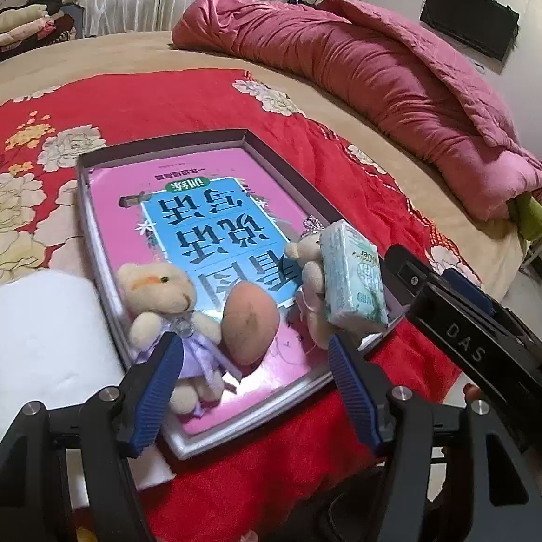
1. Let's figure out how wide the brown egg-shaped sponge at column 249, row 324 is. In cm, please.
Looks like 3.5cm.
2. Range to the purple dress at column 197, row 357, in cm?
Approximately 15.5cm.
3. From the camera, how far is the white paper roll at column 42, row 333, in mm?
106mm or so.
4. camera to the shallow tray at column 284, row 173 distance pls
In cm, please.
Close to 32.3cm.
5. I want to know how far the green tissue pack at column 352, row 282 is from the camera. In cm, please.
It's about 17.8cm away.
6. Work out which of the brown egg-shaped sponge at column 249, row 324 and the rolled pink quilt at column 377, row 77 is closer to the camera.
It's the brown egg-shaped sponge.
